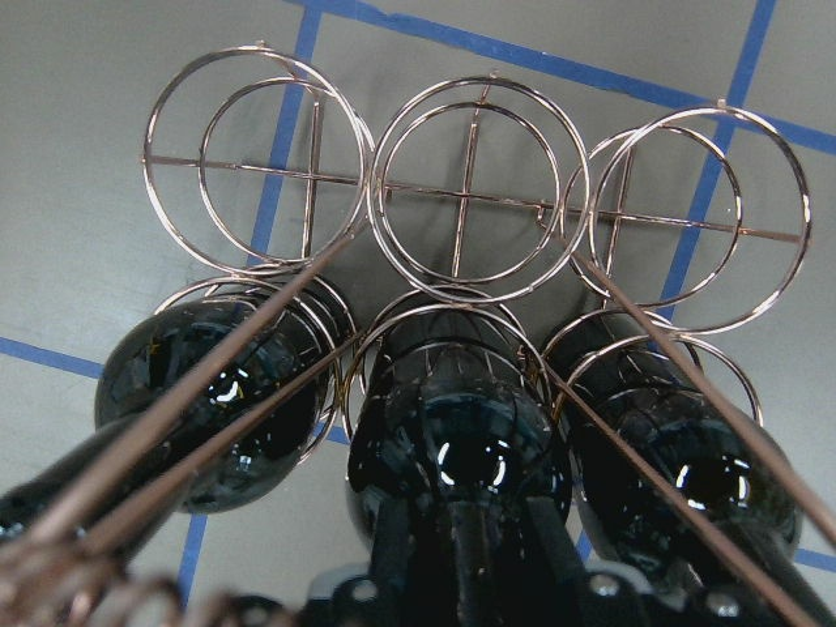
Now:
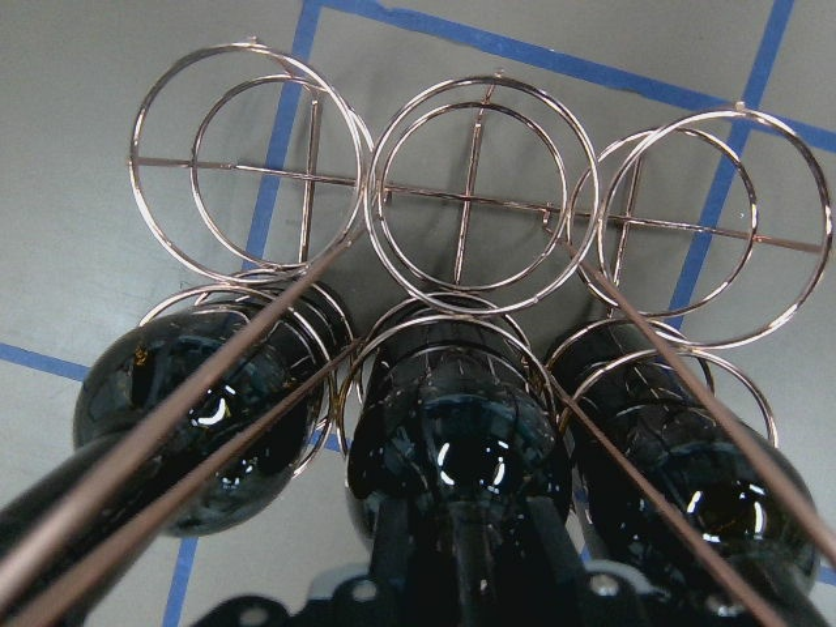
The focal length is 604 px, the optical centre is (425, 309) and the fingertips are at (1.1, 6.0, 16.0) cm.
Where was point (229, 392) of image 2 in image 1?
[241, 375]
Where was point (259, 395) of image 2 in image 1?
[270, 378]
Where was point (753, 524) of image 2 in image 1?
[736, 492]
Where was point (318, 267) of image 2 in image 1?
[322, 258]
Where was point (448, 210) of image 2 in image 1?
[446, 208]
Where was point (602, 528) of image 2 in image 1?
[598, 506]
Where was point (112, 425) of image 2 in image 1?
[132, 405]
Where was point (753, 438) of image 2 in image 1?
[738, 415]
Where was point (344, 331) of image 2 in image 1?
[347, 323]
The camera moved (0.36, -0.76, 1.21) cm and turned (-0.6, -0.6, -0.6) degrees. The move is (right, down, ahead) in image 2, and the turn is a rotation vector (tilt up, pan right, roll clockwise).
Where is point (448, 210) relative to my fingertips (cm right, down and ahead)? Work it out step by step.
Same point in image 1: (446, 208)
Lens distortion: small
Corrected for the turn = (446, 208) rotated by (0.6, 0.6, 0.6) degrees = (453, 202)
Parallax in y = 202 - 210 = -8 px, too small to triangulate
Depth ≈ 33.3 cm
Right of the camera = (x - centre x) · depth / focal length = (448 - 425) · 33.3 / 604 = 1.3 cm
Down from the camera = (y - centre y) · depth / focal length = (210 - 309) · 33.3 / 604 = -5.5 cm
From the fingertips = (right, down, depth) - fingertips = (1.3, -5.5, 33.3) - (1.1, 6.0, 16.0) = (0.2, -11.5, 17.3) cm
Would the fingertips close on that exact spot? no
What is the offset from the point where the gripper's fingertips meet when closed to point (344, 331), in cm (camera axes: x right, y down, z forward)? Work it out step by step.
Same point in image 1: (347, 323)
Lens distortion: small
Corrected for the turn = (347, 323) rotated by (0.6, 0.6, 0.6) degrees = (353, 316)
Parallax in y = 316 - 331 = -15 px
Pixels from centre = 316 - 309 = 7 px
Depth = (focal length · move down - pixels from centre · move ahead) / parallax = (604 · (-0.76) - 7 · 1.21) / (-15) = (-459.04 - 8.47) / (-15) = -467.51 / (-15) = 31.2 cm
Right of the camera = (x - centre x) · depth / focal length = (344 - 425) · 31.2 / 604 = -4.2 cm
Down from the camera = (y - centre y) · depth / focal length = (331 - 309) · 31.2 / 604 = 1.1 cm
From the fingertips = (right, down, depth) - fingertips = (-4.2, 1.1, 31.2) - (1.1, 6.0, 16.0) = (-5.3, -4.9, 15.2) cm
Would the fingertips close on that exact spot? no
